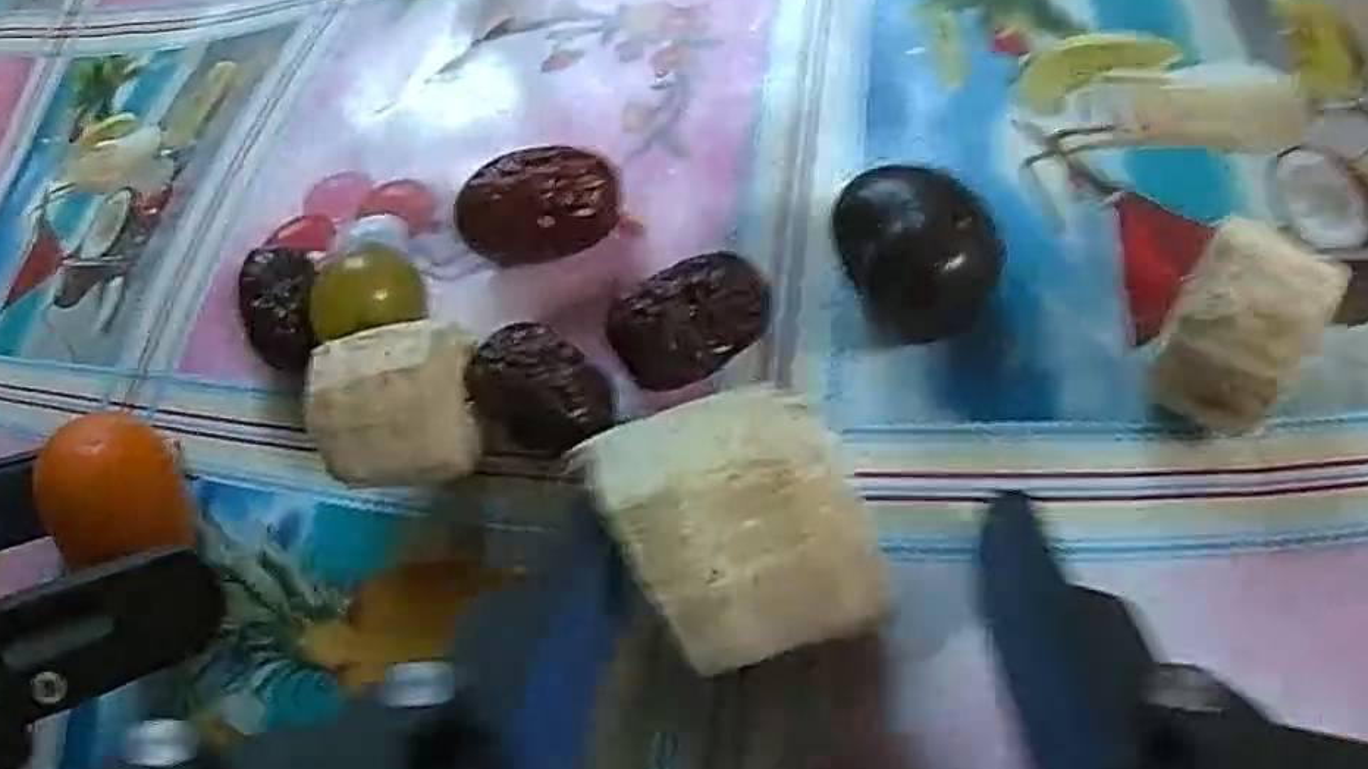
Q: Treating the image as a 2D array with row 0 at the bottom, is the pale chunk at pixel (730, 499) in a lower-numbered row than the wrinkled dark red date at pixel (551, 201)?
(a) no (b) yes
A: b
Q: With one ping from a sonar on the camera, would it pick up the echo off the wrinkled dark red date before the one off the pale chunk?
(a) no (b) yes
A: a
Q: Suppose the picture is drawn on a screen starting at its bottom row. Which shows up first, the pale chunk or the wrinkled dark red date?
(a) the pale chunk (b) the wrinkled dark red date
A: a
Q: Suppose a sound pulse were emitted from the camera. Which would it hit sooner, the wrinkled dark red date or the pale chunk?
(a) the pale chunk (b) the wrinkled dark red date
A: a
